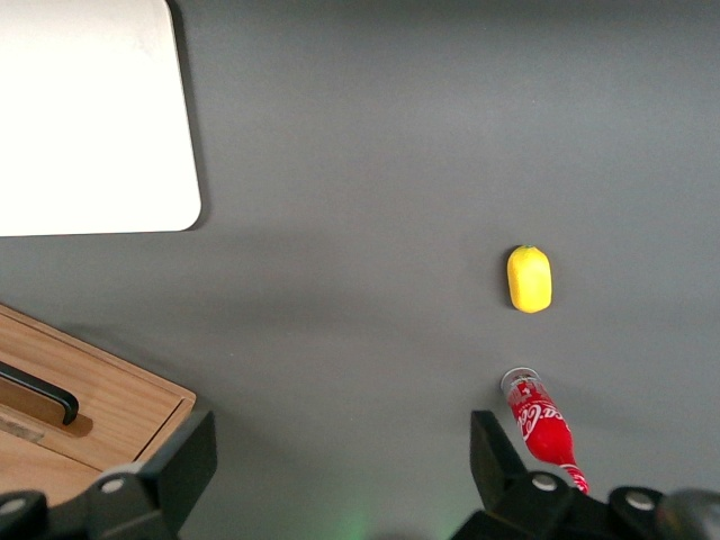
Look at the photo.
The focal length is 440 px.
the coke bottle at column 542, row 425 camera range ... 47 centimeters
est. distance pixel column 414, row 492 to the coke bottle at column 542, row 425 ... 27 centimeters
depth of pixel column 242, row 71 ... 48 centimeters
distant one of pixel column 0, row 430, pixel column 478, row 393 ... pixel column 478, row 393
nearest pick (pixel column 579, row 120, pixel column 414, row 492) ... pixel column 579, row 120
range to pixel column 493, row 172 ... 50 centimeters
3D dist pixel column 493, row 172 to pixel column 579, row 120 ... 11 centimeters
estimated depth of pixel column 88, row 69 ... 48 centimeters
